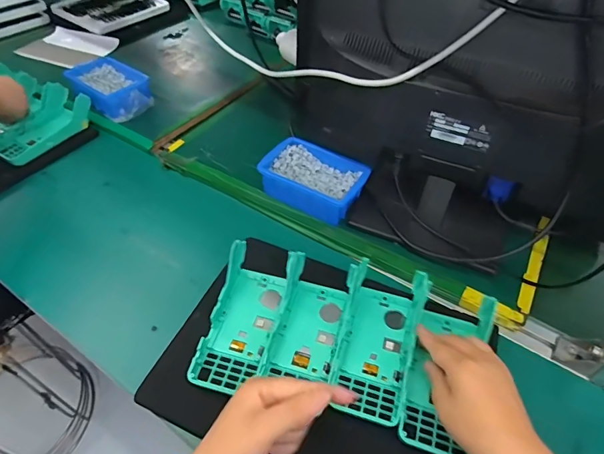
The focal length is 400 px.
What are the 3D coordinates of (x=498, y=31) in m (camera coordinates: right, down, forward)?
(0.210, -0.209, 0.424)

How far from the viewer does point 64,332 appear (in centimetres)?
77.5

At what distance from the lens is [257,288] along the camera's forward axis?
19.87 inches

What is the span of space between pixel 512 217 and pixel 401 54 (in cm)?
25.6

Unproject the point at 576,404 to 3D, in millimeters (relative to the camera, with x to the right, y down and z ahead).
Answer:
(309, 200, 447)

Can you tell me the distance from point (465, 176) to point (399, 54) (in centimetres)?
17.6

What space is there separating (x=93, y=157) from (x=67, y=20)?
600mm

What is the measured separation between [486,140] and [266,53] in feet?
2.332

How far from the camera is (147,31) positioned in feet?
3.393

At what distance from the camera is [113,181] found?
0.681 metres

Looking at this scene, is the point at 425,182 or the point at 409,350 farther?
the point at 425,182

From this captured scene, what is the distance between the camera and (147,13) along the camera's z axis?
1.038 meters

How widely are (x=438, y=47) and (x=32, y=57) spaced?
1021 millimetres

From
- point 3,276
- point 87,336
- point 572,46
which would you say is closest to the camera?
point 572,46

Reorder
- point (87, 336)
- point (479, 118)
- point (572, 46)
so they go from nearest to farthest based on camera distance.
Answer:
point (572, 46) → point (479, 118) → point (87, 336)

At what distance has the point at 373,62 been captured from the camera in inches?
19.71

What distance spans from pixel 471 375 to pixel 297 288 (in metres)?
0.226

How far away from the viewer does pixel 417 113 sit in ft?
1.620

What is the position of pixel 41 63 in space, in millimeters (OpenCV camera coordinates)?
(-669, -419, 1015)

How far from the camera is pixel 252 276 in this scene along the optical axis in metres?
0.522

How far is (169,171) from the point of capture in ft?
2.250

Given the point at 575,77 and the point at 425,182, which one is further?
the point at 425,182
